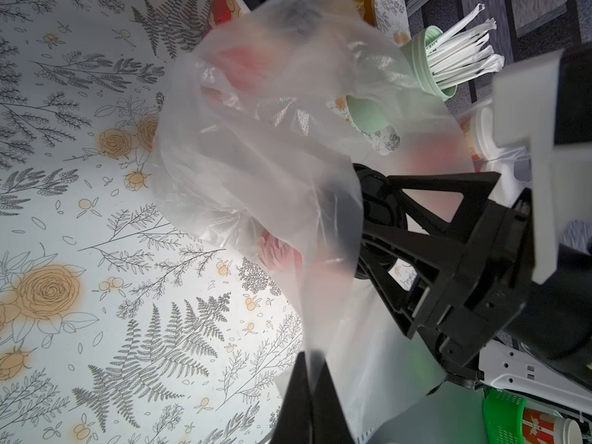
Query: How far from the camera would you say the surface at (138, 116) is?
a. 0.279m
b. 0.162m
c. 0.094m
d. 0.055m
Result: a
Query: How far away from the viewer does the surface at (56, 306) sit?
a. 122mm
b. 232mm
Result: b
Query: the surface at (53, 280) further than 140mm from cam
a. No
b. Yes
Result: b
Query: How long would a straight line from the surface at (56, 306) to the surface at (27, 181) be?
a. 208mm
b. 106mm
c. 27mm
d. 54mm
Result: b
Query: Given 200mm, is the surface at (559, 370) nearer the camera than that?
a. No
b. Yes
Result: b
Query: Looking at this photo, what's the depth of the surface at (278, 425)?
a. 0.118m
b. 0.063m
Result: b
